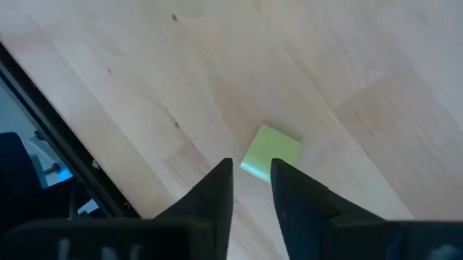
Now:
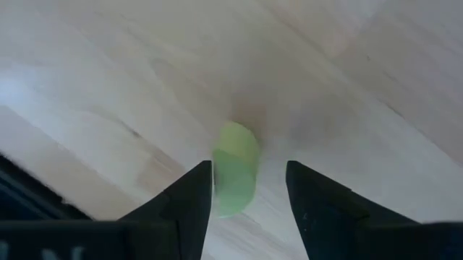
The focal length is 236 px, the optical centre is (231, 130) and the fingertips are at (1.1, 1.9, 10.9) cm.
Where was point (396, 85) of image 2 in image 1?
[373, 139]
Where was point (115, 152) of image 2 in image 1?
[155, 135]
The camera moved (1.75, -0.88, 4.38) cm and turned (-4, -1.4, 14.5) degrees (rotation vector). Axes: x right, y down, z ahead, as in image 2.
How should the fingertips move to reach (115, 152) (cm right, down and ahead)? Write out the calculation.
Match in image 1: (155, 135)
Lens distortion: small
With the camera's turn undone = (155, 135) rotated by (4, 1.4, -14.5) degrees = (163, 137)
Shift in x = 163 - 115 = 48 px
Pixels from centre = 163 - 231 = -68 px
Depth = (focal length × move right - pixels from centre × move ahead) / shift = (236 × 1.75 - (-68) × 4.38) / 48 = (413 - (-297.84)) / 48 = 710.84 / 48 = 14.8 cm
Right of the camera = (x - centre x) × depth / focal length = (115 - 231) × 14.8 / 236 = -7.3 cm
Down from the camera = (y - centre y) × depth / focal length = (152 - 130) × 14.8 / 236 = 1.4 cm
Offset = (right, down, depth) - fingertips = (-7.3, 1.4, 14.8) - (1.1, 1.9, 10.9) = (-8.4, -0.5, 3.9) cm
Between the fingers? no
